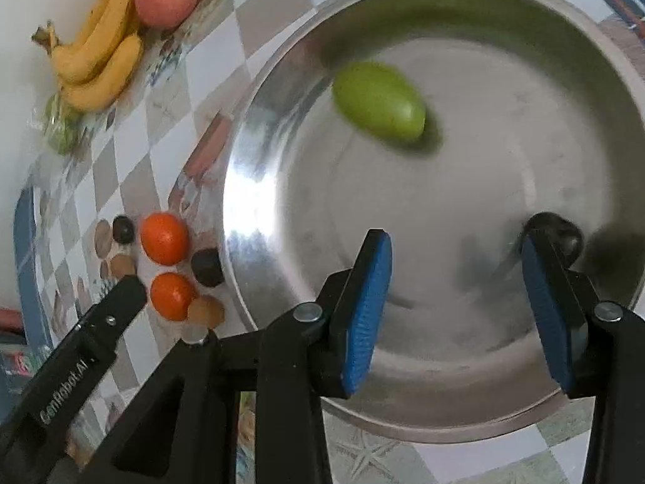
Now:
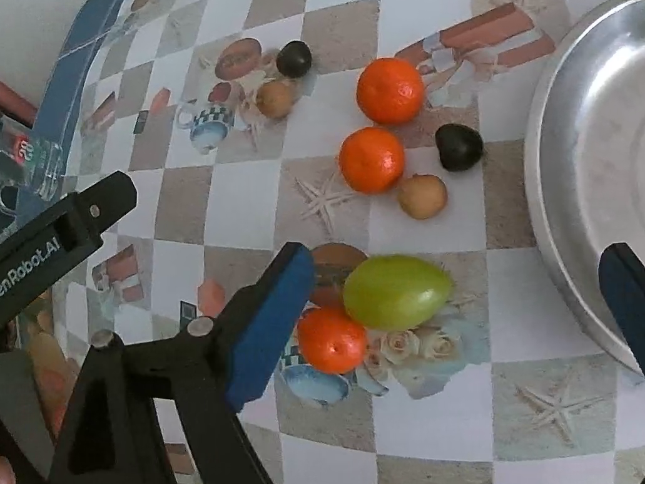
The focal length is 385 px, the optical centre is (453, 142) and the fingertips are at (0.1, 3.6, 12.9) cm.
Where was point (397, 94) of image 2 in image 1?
[160, 243]
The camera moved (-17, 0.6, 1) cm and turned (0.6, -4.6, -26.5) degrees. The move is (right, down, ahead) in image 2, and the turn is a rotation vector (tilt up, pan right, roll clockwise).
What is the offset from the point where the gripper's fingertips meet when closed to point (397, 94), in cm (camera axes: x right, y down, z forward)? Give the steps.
In image 1: (160, 243)
Lens distortion: too large to triangulate
Estimated depth ≈ 21.1 cm
Right of the camera = (x − centre x) × depth ÷ focal length = (397 − 453) × 21.1 ÷ 385 = -3.1 cm
Down from the camera = (y − centre y) × depth ÷ focal length = (94 − 142) × 21.1 ÷ 385 = -2.6 cm
From the fingertips = (right, down, depth) − fingertips = (-3.1, -2.6, 21.1) − (0.1, 3.6, 12.9) = (-3.2, -6.2, 8.2) cm
Would closing now pinch that exact spot? no
